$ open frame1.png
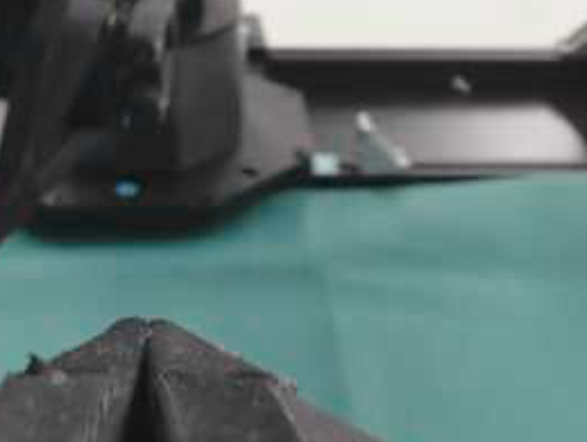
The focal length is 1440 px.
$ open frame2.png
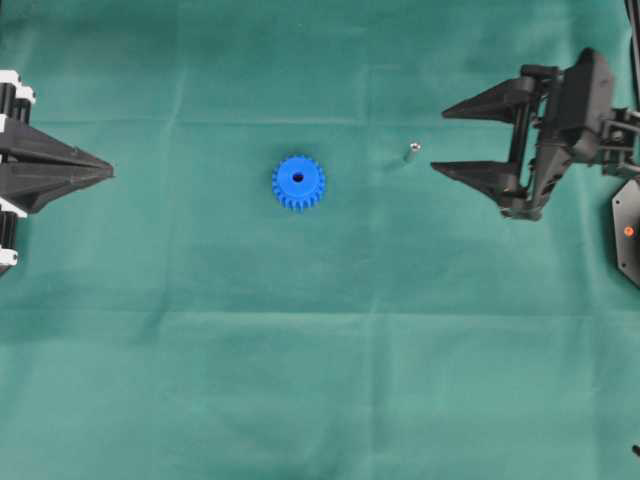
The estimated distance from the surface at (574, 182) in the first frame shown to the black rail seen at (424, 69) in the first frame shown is 13.8 cm.
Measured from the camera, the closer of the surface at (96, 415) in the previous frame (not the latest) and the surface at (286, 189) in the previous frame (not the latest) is the surface at (96, 415) in the previous frame (not the latest).
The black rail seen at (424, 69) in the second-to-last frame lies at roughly 82.2 cm from the camera.
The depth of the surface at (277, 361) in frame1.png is 57.9 cm.
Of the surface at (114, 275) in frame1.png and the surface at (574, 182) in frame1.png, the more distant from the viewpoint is the surface at (574, 182) in frame1.png.
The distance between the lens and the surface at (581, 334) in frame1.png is 61.8 cm.
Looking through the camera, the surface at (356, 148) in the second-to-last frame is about 74.4 cm away.
